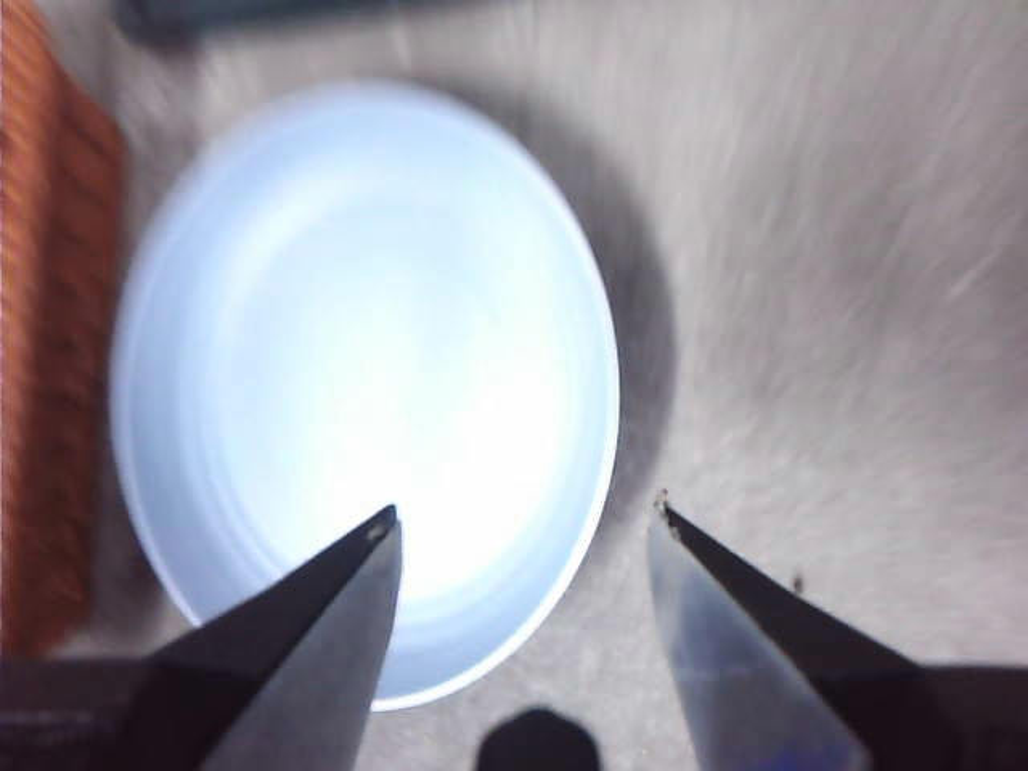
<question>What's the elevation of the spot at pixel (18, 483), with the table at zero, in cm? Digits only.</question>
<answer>6.0</answer>
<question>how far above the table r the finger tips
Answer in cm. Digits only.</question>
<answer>10.1</answer>
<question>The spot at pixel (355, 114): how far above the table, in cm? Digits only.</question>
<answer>2.1</answer>
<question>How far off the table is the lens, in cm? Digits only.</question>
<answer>21.4</answer>
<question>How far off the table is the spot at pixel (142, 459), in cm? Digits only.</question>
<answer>3.0</answer>
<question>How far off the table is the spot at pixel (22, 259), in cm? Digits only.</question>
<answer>5.9</answer>
